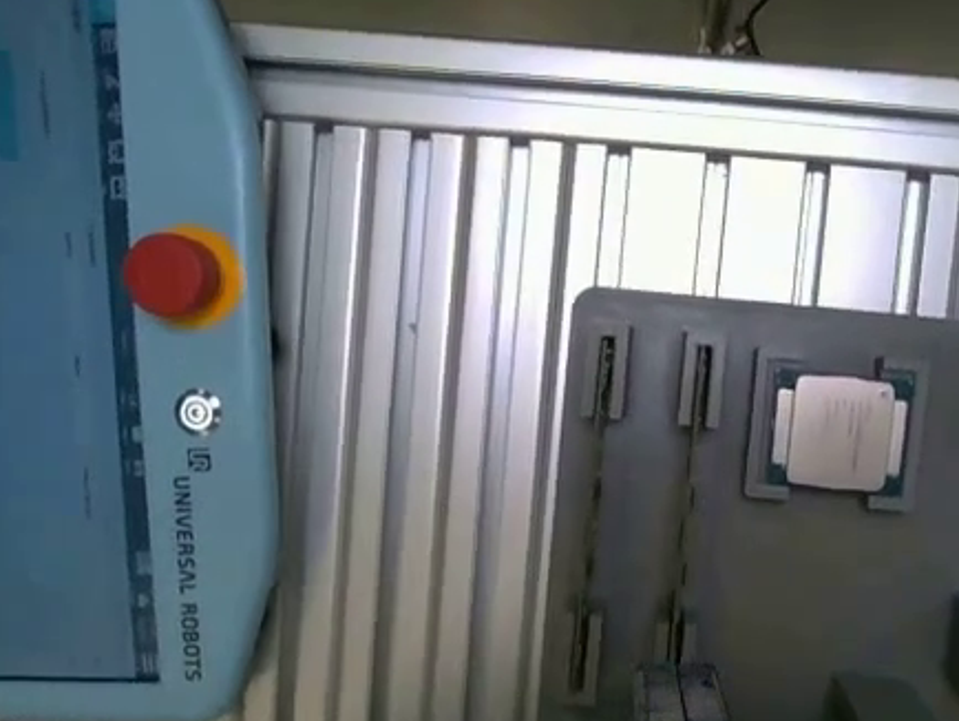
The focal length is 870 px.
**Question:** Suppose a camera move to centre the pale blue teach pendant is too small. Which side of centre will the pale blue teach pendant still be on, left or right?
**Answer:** Left

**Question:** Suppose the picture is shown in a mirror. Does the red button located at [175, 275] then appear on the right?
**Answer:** Yes

